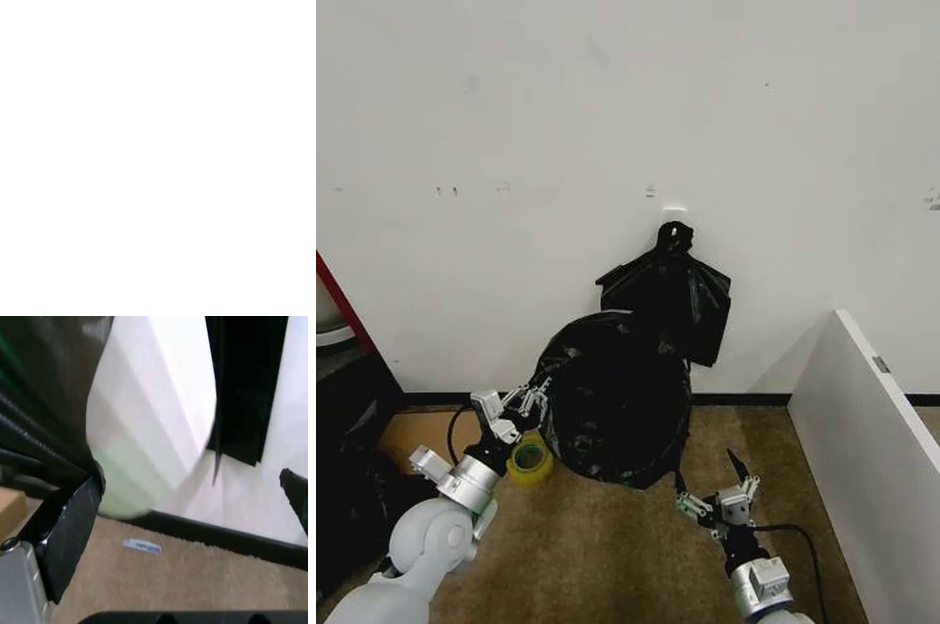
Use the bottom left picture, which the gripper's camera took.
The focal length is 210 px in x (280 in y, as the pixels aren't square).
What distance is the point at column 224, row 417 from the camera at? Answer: About 40.8cm.
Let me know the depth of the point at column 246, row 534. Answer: About 51.0cm.
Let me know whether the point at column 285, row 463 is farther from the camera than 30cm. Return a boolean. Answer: True
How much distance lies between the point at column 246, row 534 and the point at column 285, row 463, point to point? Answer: About 16.4cm.
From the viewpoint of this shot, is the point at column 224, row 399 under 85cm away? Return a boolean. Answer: True
